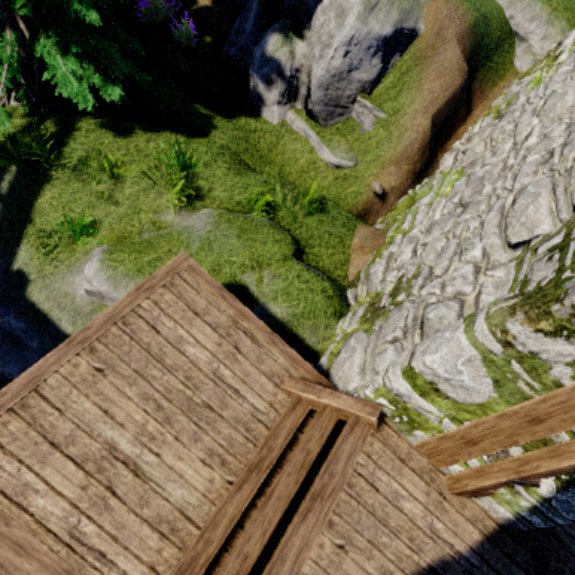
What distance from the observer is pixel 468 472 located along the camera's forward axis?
480 centimetres

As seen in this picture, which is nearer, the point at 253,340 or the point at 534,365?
the point at 534,365

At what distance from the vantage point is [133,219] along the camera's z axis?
7552 mm

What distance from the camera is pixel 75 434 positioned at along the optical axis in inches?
168

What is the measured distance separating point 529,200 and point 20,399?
209 inches

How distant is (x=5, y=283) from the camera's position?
750 cm

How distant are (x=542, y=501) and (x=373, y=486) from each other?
1.74m

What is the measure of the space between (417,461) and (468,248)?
251 centimetres

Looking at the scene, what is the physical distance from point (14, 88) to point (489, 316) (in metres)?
8.37

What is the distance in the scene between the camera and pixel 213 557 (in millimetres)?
4244

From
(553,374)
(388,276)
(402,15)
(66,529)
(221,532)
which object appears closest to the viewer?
(553,374)

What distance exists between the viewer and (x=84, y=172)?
302 inches

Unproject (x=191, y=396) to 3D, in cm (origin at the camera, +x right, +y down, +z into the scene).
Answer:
(-93, 109, 487)

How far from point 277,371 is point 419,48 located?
6041 mm

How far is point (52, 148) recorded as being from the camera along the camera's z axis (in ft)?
25.3

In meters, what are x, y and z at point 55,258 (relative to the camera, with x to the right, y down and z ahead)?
(-3.38, -0.43, 7.45)

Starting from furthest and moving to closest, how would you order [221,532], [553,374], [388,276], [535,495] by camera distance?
[388,276]
[535,495]
[221,532]
[553,374]

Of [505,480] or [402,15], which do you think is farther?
[402,15]

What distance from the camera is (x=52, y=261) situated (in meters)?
7.44

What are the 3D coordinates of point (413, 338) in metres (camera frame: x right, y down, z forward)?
(1.35, 0.55, 4.94)

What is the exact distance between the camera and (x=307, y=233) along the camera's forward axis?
304 inches

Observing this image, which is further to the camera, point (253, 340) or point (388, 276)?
point (388, 276)

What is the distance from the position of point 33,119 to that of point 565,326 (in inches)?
318
